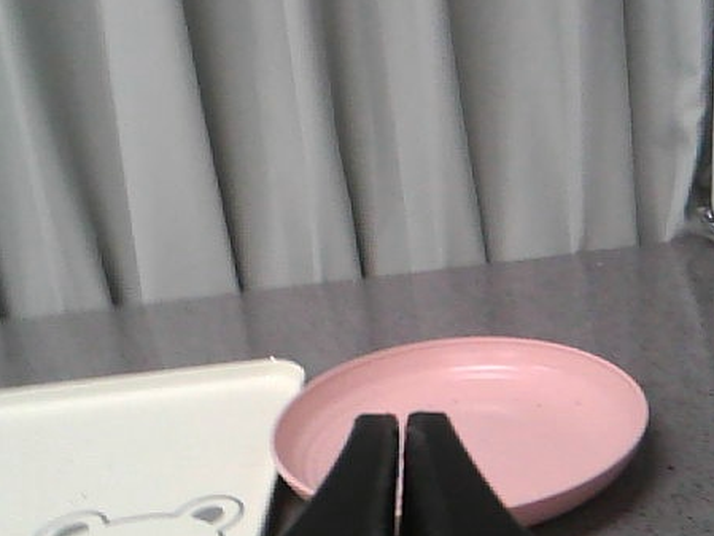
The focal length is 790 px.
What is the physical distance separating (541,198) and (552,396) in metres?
0.373

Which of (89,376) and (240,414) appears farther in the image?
(89,376)

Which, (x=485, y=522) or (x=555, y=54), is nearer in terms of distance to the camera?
(x=485, y=522)

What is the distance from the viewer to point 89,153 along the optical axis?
80.0 cm

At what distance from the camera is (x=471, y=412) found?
458 millimetres

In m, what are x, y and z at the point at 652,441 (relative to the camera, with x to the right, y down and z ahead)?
(0.156, 0.092, 0.409)

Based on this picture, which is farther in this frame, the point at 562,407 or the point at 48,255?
the point at 48,255

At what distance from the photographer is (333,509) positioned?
0.087 m

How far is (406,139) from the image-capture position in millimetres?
780

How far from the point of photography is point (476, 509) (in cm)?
8.7

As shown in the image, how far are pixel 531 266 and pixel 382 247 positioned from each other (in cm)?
15.4

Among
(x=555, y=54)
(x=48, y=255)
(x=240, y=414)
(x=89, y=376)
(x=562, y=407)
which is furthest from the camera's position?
(x=48, y=255)

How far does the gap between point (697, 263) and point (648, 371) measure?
24.6cm

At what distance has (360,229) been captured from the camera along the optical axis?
2.649ft

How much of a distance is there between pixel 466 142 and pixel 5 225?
0.474 metres

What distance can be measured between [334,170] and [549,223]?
0.224 meters

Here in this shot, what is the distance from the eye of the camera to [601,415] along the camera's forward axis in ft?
1.367

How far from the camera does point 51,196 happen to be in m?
0.790

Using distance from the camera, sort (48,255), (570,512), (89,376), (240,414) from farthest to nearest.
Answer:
(48,255) > (89,376) > (240,414) > (570,512)

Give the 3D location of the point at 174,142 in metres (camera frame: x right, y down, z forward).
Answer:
(-0.175, -0.121, 0.772)

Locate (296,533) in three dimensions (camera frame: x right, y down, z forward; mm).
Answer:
(-6, 28, 83)

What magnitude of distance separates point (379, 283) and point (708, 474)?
1.443ft

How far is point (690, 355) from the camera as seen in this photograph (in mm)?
507
